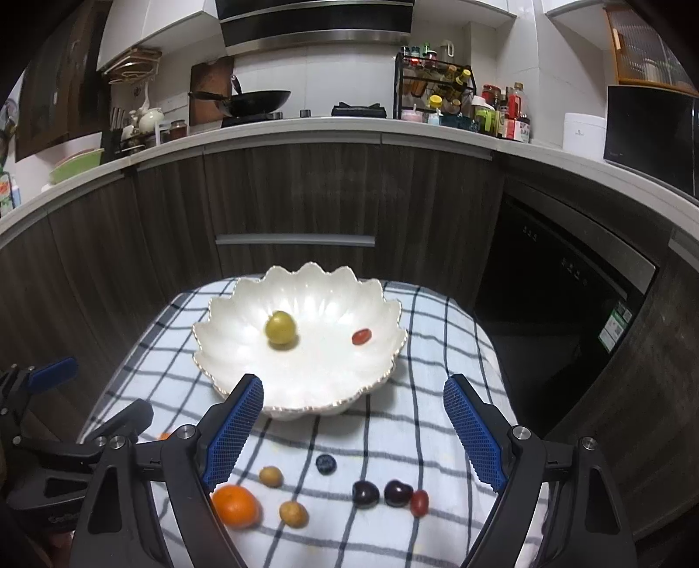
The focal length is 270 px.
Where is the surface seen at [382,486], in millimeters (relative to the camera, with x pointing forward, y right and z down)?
(227, 29, 187)

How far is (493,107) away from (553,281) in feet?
2.63

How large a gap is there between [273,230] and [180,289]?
561 mm

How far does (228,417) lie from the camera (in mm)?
81

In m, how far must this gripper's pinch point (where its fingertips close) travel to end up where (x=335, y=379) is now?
0.22

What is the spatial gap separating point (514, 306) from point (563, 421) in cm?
37.1

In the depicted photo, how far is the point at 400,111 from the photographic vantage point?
87.6 centimetres

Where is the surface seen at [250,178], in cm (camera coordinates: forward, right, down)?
(76.6, -33.7, -39.8)

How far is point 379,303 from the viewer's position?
1.318 ft

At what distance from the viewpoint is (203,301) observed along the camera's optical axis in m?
0.47

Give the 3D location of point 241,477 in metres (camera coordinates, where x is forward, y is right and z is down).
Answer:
(0.223, -0.119, 0.187)

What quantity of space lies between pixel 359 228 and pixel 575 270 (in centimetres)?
64.9

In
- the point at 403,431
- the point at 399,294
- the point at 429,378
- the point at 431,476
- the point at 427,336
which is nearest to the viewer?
the point at 431,476

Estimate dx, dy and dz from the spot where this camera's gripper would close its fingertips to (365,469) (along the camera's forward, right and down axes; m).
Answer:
(0.115, 0.011, 0.139)

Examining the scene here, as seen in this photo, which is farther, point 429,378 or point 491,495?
point 429,378

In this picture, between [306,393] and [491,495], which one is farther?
[306,393]

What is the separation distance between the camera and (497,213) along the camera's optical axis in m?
0.77

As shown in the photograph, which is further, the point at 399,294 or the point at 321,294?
the point at 399,294

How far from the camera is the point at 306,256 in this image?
3.031 ft

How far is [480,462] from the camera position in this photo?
2.90 inches

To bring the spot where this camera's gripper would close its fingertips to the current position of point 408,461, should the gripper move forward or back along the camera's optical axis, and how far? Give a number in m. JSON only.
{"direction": "forward", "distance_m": 0.120}

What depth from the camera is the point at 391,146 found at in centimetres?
70.0

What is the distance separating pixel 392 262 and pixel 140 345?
790 mm

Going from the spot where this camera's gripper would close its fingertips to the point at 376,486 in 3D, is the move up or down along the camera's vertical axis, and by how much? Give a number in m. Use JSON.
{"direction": "down", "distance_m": 0.151}

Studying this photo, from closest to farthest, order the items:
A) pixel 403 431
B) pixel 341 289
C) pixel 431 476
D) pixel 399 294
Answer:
1. pixel 431 476
2. pixel 403 431
3. pixel 341 289
4. pixel 399 294

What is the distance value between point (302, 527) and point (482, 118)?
1.19 m

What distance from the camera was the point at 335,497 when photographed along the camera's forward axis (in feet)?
0.71
